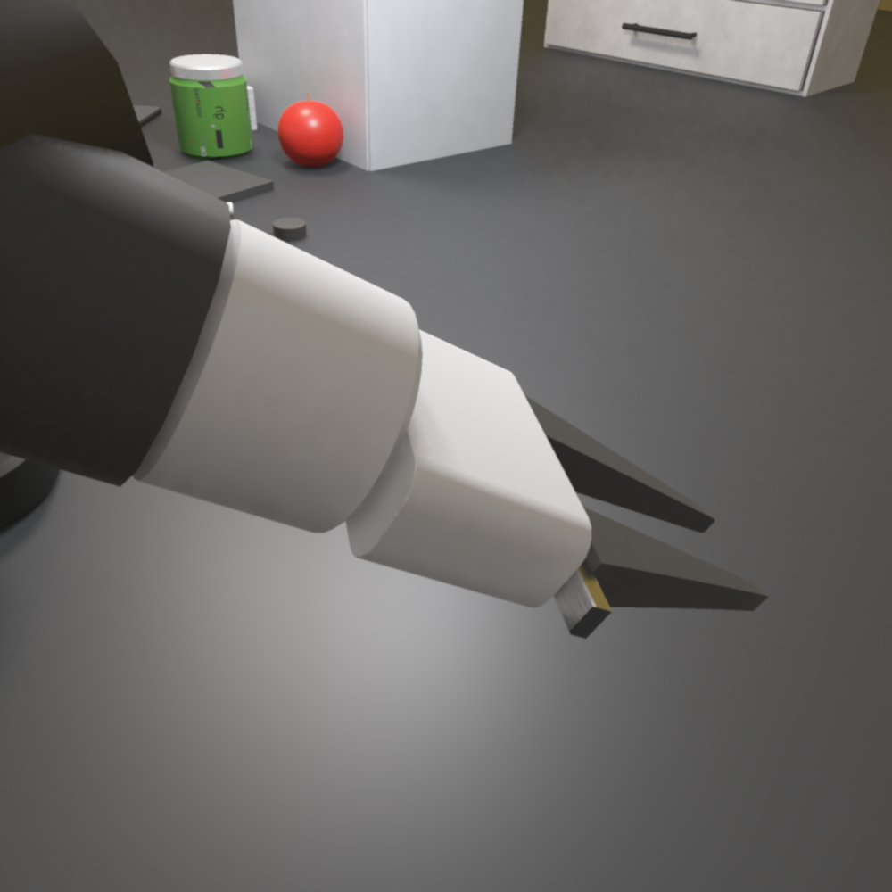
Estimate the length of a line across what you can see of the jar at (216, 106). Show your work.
Physical span ~ 8.4 cm
Edges: (174, 110), (248, 103)
Span in pixels = sqrt((248 - 174)**2 + (110 - 103)**2) = 74 px
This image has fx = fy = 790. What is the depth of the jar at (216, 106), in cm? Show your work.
Depth = focal length * physical span / span in pixels = 790 * 8.4 / 74 = 89.7 cm
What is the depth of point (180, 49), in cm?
148.8
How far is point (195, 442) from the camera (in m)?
0.156
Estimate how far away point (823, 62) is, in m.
1.348
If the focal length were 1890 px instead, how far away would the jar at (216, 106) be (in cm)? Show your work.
Depth = focal length * physical span / span in pixels = 1890 * 8.4 / 74 = 214.5 cm
